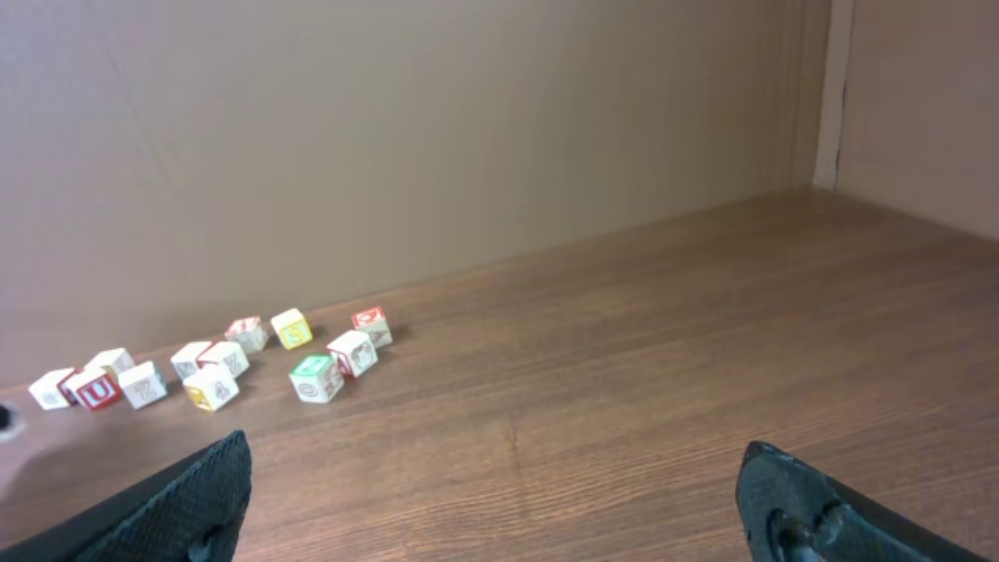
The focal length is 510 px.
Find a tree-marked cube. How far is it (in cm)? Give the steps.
Position in the image: (141, 381)
Edges: (134, 368), (151, 402)
Span in the image = sqrt((151 - 134)^2 + (402 - 368)^2) = 38 px
Actual span ≈ 3.7 cm
Distance from the camera = focal length * actual span / span in the image = 510 * 3.7 / 38 = 49.7 cm
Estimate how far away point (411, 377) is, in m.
0.449
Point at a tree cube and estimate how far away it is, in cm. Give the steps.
Position in the image: (317, 380)
Edges: (307, 356), (326, 401)
Span in the image = sqrt((326 - 307)^2 + (401 - 356)^2) = 49 px
Actual span ≈ 4.2 cm
Distance from the camera = focal length * actual span / span in the image = 510 * 4.2 / 49 = 43.7 cm
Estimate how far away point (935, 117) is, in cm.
49.8
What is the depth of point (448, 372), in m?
0.443
